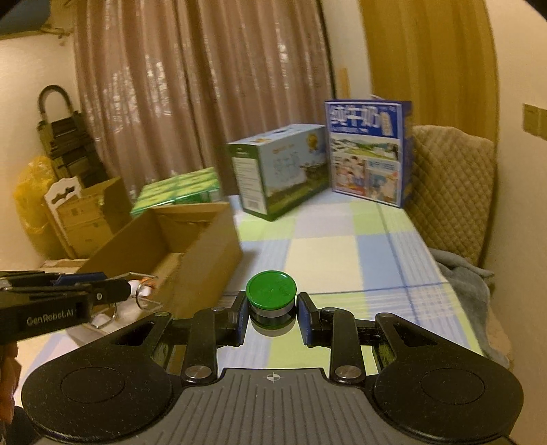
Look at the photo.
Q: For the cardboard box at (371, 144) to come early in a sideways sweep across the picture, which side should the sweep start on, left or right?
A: Right
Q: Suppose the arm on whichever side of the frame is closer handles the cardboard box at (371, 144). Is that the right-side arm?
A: Yes
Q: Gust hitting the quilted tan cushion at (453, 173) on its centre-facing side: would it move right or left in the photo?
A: Right
